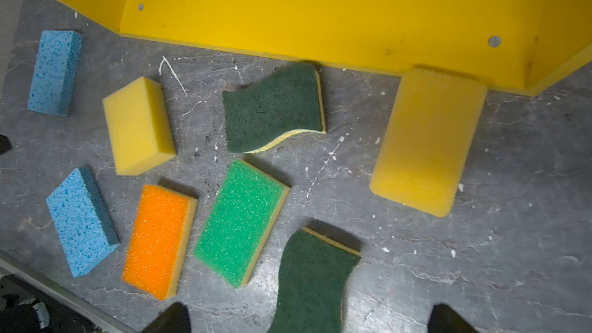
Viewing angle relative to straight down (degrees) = 21
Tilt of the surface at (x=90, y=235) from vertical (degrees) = 90
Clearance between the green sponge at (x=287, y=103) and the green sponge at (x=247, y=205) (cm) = 1.0
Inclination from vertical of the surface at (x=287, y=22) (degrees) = 89
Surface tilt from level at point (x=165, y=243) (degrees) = 4
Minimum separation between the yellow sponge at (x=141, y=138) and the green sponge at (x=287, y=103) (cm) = 8.1
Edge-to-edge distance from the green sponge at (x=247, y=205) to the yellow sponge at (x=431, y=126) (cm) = 8.7
